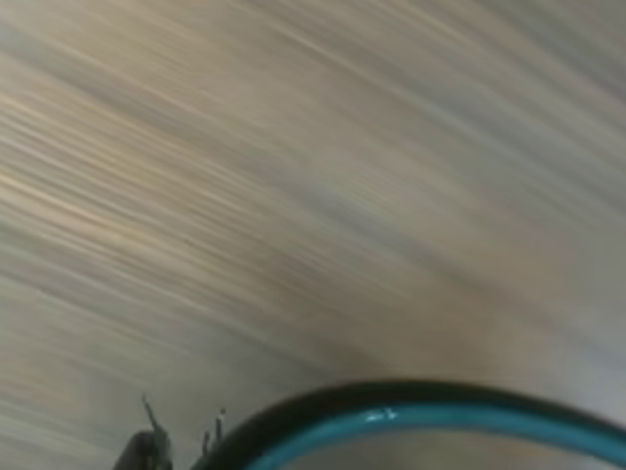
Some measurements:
How far into the scene is the spot at pixel (x=438, y=376), counting from the camera?
Answer: 0.322m
Where along the depth axis is the spot at pixel (x=592, y=372), counting from the camera?
Answer: 0.358m
How far from the camera would you say the spot at pixel (x=153, y=266) is?
Answer: 0.262m
Which of these two is further from the camera: the spot at pixel (x=376, y=427), the spot at pixel (x=97, y=395)?
Answer: The spot at pixel (x=376, y=427)
